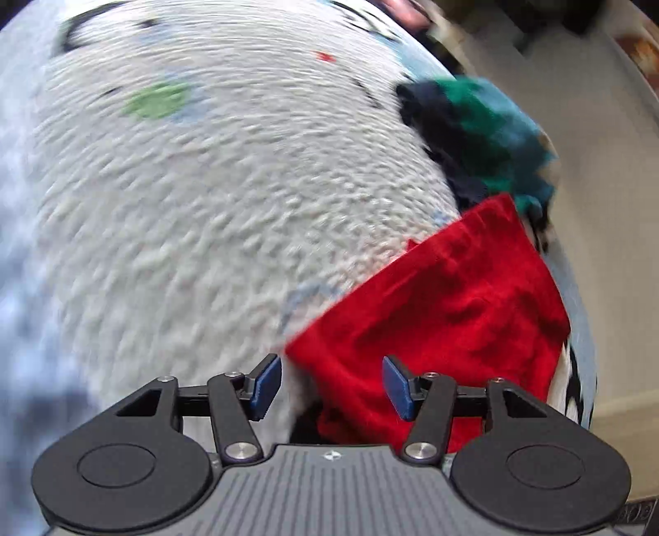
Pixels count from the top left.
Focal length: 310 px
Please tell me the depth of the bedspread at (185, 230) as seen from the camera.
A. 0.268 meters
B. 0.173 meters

B

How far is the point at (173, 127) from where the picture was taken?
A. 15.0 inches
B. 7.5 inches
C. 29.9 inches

B

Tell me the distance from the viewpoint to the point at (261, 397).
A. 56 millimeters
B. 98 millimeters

B

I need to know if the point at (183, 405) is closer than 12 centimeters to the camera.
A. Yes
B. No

A

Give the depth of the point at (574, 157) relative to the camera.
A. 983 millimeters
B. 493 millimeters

A

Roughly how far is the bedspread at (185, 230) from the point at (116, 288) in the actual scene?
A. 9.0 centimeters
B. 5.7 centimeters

B

